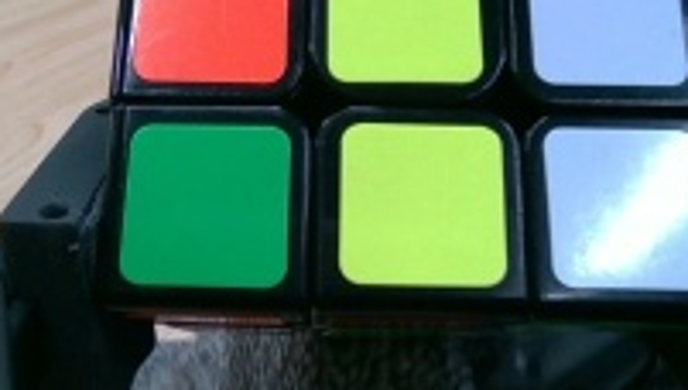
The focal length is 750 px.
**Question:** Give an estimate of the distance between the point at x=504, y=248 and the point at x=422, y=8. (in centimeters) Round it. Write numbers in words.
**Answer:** three centimetres

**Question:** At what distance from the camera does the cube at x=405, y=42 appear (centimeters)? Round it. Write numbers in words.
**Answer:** eight centimetres

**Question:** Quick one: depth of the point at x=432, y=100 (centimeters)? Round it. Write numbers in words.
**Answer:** eight centimetres

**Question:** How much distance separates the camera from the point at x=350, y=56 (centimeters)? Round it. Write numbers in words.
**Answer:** eight centimetres

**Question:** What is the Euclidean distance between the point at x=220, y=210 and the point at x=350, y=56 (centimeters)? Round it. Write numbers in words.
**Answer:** two centimetres

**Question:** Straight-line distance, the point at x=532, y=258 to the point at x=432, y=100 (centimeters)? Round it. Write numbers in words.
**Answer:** two centimetres

